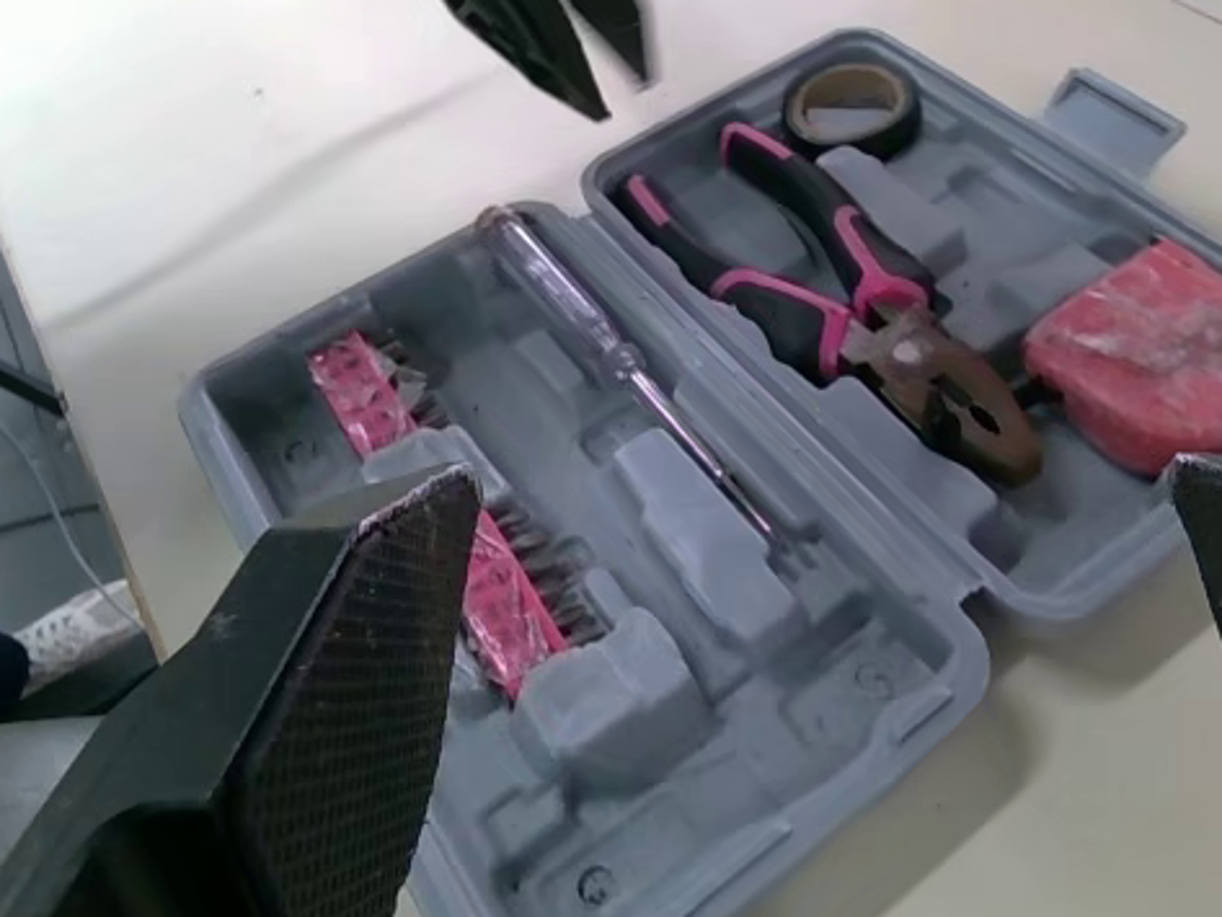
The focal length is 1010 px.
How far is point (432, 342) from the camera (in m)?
0.295
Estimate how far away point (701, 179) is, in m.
0.320
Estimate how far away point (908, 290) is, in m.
0.266
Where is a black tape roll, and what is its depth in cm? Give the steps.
Pixel: (859, 107)
Edges: (784, 103), (920, 112)
Span in the image = √((920 - 784)² + (112 - 103)²) = 136 px
Real span ≈ 4.5 cm
Distance = focal length · real span / span in the image = 1010 · 4.5 / 136 = 33.4 cm
